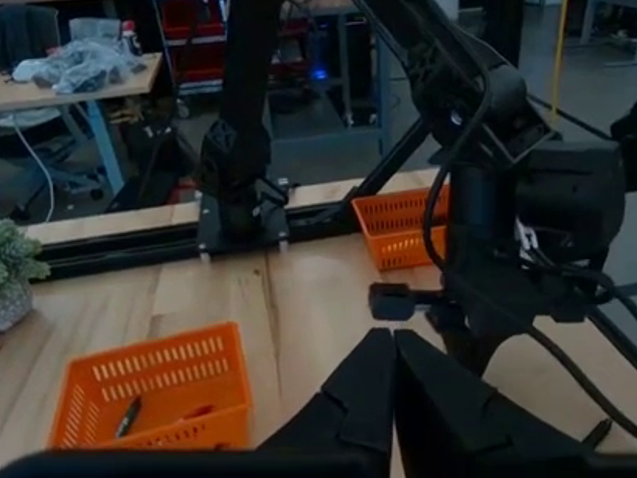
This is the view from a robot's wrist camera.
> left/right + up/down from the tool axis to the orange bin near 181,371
0.180 m to the left / 0.205 m down
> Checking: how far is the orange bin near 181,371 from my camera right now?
about 0.489 m
